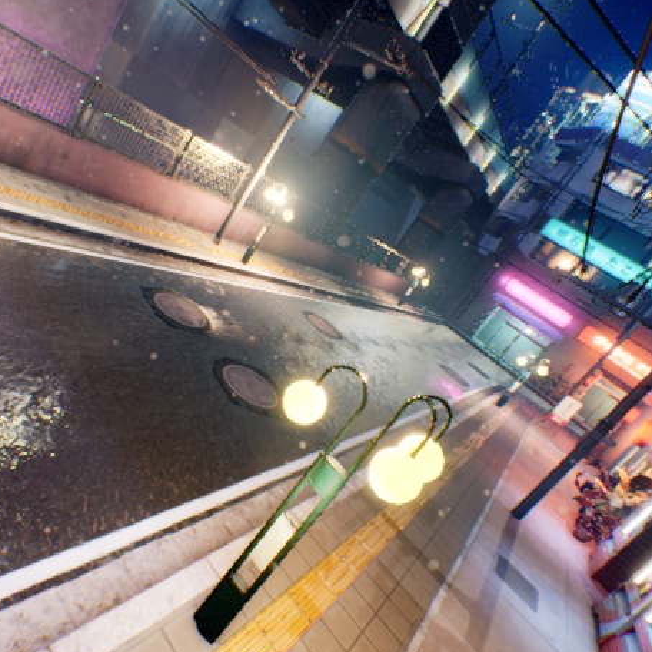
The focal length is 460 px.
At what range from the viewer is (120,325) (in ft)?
21.2

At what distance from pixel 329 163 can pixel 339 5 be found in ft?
20.0

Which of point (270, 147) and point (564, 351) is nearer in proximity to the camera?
point (270, 147)

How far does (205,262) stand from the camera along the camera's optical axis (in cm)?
1098

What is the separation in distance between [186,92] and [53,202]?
1685cm

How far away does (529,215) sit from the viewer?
3289cm

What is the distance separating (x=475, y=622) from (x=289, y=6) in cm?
2014

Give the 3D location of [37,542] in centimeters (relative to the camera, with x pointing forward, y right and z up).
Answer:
(324, -214, -160)

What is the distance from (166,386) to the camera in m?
5.90

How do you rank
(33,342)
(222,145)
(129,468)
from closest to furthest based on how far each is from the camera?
(129,468)
(33,342)
(222,145)

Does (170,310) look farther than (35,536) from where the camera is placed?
Yes

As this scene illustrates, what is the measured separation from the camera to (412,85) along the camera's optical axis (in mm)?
18674

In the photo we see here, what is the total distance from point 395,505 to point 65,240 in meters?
6.87

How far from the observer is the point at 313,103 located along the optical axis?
95.3 ft

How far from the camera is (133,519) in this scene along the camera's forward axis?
393cm

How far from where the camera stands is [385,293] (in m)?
26.5

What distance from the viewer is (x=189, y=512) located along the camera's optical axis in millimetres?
4400

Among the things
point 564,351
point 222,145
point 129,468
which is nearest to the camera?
point 129,468

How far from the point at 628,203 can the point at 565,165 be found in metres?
4.58

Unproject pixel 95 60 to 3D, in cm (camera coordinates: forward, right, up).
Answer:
(962, -517, 592)

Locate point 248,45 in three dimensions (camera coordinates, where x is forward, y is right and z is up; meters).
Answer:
(22.71, -4.05, 14.35)

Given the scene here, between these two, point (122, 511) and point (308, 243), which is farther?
point (308, 243)

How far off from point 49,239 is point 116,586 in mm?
6021
